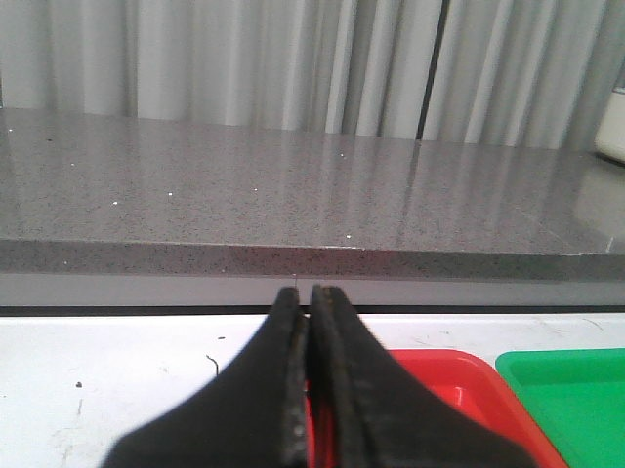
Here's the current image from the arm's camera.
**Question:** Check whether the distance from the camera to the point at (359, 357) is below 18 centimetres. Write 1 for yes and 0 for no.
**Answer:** 1

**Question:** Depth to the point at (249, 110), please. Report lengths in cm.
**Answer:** 112.9 centimetres.

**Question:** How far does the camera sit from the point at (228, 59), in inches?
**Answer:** 41.8 inches.

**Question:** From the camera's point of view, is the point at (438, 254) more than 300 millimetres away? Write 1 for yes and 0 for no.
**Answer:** 1

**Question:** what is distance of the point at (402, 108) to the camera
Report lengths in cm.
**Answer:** 118.0 centimetres.

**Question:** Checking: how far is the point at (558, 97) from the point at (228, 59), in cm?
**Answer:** 85.8 centimetres.

